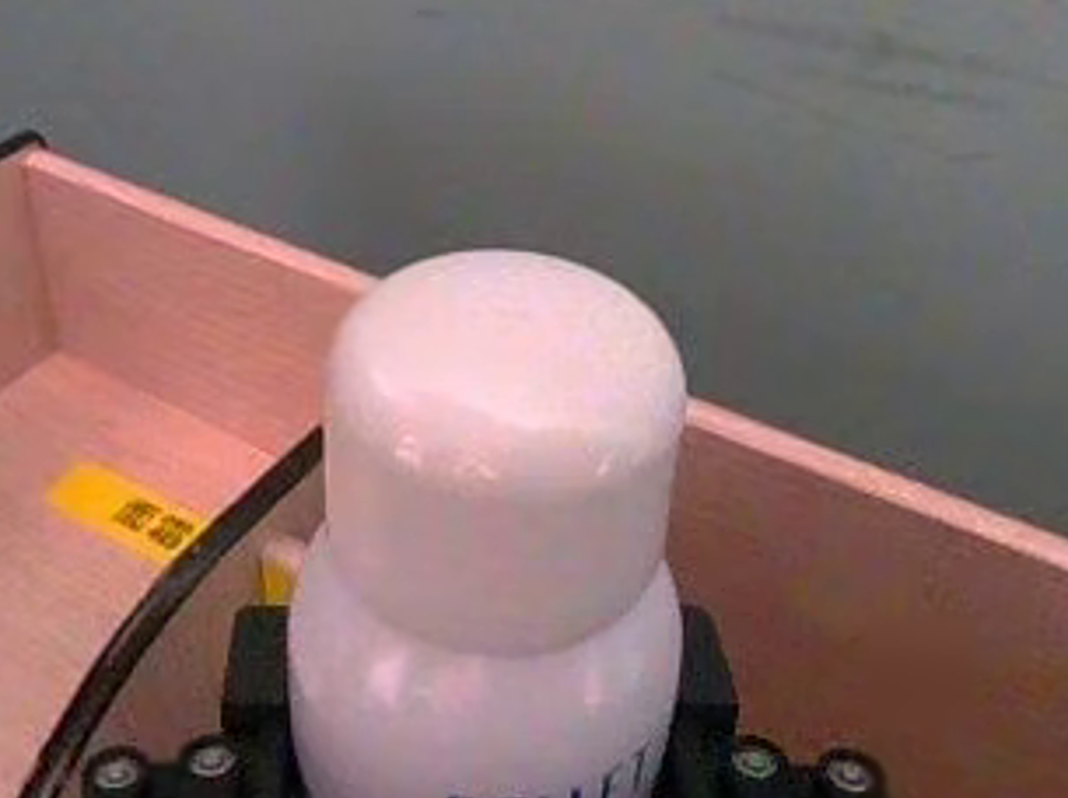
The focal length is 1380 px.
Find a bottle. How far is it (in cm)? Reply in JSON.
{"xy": [481, 628], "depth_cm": 12.6}
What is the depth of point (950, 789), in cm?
22.8
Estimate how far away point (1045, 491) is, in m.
0.308
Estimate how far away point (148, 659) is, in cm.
20.0
